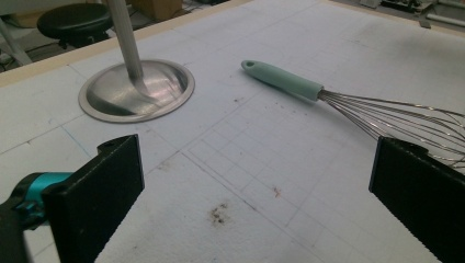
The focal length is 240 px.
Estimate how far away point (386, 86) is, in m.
0.35
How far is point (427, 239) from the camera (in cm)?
6.9
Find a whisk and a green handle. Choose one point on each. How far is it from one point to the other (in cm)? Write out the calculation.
Whisk: pixel (397, 119), depth ≈ 29.6 cm
Green handle: pixel (265, 72), depth ≈ 32.9 cm
Gap across the image ≈ 17.4 cm
Depth gap = 32.9 - 29.6 = 3.3 cm
Distance = sqrt(gap across the image^2 + depth gap^2) = sqrt(17.4^2 + 3.3^2) = 17.7 cm
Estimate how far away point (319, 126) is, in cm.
28.2
